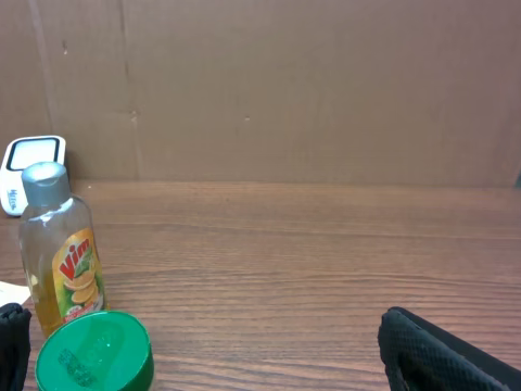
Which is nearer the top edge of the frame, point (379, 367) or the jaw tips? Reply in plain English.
The jaw tips are closer to the top edge than point (379, 367).
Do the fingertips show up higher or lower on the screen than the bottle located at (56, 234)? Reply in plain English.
The fingertips are lower in the picture.
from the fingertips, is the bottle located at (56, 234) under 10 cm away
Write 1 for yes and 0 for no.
0
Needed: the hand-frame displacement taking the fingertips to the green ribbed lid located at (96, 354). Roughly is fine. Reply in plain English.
7 cm to the left, 10 cm down and 8 cm forward, relative to the hand.
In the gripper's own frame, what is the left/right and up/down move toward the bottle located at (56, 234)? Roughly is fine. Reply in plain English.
In the gripper's frame, pointing the fingers straight at the bottle located at (56, 234) calls for a shift of 12 cm to the left and 6 cm down.
